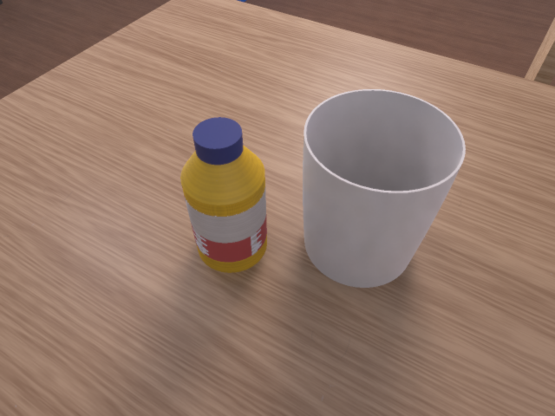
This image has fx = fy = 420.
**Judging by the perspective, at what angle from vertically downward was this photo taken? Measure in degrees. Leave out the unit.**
41

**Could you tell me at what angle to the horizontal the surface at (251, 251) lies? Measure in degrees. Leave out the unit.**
90

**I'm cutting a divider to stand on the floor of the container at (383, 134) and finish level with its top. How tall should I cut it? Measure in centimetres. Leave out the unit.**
10.7

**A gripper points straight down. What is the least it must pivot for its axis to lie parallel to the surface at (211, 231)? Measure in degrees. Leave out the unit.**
0

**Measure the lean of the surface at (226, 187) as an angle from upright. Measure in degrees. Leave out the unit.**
34

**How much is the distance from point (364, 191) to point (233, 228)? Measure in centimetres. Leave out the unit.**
9.6

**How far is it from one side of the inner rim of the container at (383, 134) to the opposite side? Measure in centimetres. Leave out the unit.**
9.5

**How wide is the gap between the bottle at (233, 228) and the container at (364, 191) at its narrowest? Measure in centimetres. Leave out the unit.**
2.5

